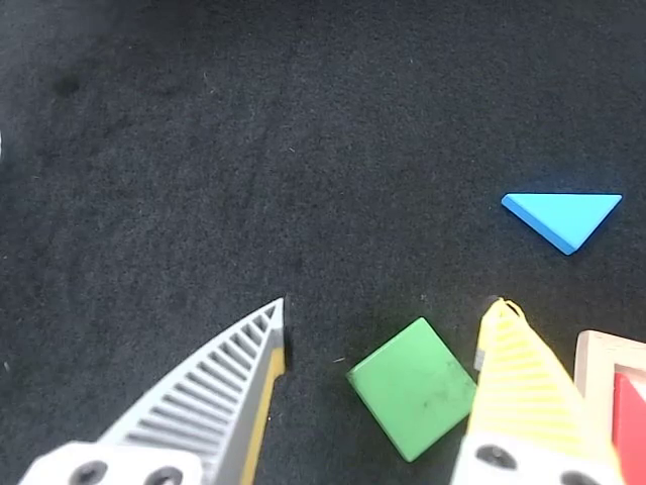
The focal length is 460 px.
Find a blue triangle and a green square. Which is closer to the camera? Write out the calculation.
Blue triangle: pixel (563, 217), depth ≈ 18.5 cm
Green square: pixel (411, 383), depth ≈ 16.0 cm
Comparison: 16.0 < 18.5
Answer: green square
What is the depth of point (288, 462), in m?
0.159
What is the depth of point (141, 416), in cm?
8.4
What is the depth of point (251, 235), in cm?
19.1
